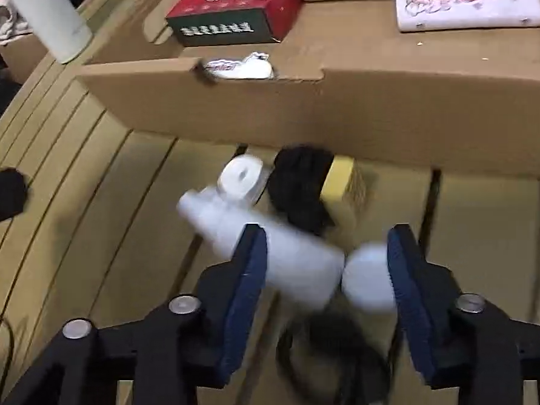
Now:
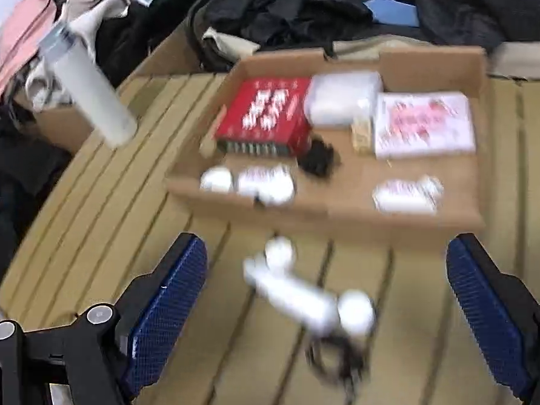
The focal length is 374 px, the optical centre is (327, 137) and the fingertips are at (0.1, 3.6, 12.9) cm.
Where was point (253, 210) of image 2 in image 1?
[194, 84]
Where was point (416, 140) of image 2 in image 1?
[459, 4]
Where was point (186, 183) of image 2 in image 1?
[110, 67]
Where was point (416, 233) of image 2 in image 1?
[479, 121]
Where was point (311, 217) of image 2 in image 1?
[297, 100]
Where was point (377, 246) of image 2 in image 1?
[414, 166]
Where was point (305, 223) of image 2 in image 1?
[289, 117]
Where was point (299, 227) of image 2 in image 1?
[279, 127]
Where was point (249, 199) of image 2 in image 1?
[188, 67]
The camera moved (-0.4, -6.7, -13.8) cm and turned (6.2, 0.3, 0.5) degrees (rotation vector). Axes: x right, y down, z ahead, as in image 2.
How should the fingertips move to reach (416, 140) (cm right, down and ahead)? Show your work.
Same point in image 1: (459, 4)
Lens distortion: too large to triangulate
Depth ≈ 37.7 cm
Right of the camera ≈ 9.1 cm
Down from the camera ≈ 0.2 cm
From the fingertips = (right, down, depth) − fingertips = (9.1, 0.2, 37.7) − (0.1, 3.6, 12.9) = (9.0, -3.4, 24.8) cm
Is that point where the fingertips would close? no
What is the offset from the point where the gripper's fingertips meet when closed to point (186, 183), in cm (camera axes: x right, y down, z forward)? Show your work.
Same point in image 1: (110, 67)
Lens distortion: too large to triangulate
Depth ≈ 34.5 cm
Right of the camera ≈ -13.8 cm
Down from the camera ≈ 4.4 cm
From the fingertips = (right, down, depth) − fingertips = (-13.8, 4.4, 34.5) − (0.1, 3.6, 12.9) = (-13.9, 0.8, 21.6) cm
Is that point where the fingertips would close? no
